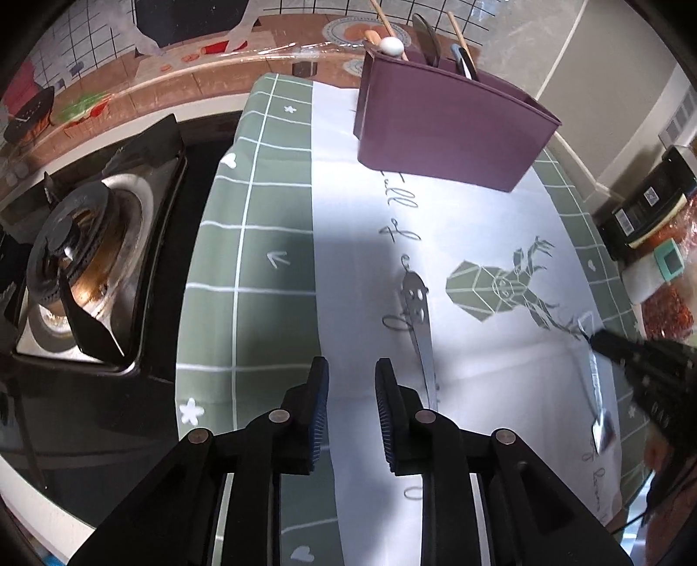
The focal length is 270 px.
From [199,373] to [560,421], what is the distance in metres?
0.26

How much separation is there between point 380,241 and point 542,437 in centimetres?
19.9

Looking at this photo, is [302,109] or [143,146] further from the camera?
[302,109]

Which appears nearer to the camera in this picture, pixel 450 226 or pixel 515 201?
pixel 450 226

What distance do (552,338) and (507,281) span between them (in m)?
0.07

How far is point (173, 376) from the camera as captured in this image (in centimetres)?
12.8

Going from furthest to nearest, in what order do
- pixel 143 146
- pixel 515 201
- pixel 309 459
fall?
pixel 515 201 → pixel 143 146 → pixel 309 459

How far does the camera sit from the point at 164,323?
0.455 ft

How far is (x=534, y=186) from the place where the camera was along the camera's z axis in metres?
0.26

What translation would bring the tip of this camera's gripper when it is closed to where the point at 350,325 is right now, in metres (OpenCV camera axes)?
(0.001, -0.016, 0.031)

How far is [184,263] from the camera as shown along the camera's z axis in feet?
0.52

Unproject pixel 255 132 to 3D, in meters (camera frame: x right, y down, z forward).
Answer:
(-0.088, -0.151, 0.205)

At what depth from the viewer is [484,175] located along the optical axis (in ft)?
0.74

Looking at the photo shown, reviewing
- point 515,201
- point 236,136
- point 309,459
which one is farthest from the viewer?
point 515,201

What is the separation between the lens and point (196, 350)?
0.416ft

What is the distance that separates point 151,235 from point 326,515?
0.717ft

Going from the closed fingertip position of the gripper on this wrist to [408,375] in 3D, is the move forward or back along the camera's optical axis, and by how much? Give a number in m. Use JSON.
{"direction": "forward", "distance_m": 0.022}

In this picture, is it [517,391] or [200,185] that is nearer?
[517,391]

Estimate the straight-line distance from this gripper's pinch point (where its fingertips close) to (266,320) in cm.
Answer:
5.5

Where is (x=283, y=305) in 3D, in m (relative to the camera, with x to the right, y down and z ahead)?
(-0.039, 0.007, 0.157)

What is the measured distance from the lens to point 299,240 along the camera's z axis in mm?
179

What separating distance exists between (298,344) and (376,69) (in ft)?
0.64

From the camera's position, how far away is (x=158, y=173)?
0.18 meters

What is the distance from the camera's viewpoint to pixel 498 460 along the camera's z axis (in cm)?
5.2

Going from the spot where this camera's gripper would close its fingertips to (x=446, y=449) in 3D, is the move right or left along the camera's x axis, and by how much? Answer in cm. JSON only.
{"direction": "right", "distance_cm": 2.6}

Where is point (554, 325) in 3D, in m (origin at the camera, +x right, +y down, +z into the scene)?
(0.182, 0.028, 0.185)
